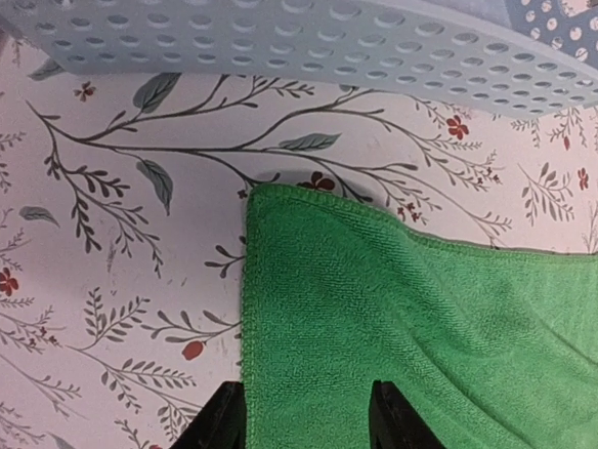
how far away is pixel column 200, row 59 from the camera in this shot Approximately 132 millimetres.
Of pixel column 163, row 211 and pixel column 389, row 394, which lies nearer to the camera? Pixel column 389, row 394.
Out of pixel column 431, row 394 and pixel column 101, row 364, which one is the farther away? Pixel column 431, row 394.
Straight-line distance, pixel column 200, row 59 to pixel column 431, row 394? Approximately 202 millimetres.
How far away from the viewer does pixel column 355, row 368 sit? Approximately 160 millimetres.
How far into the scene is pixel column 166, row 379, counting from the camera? Approximately 144 millimetres.
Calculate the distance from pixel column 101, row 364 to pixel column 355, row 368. Approximately 123 millimetres.
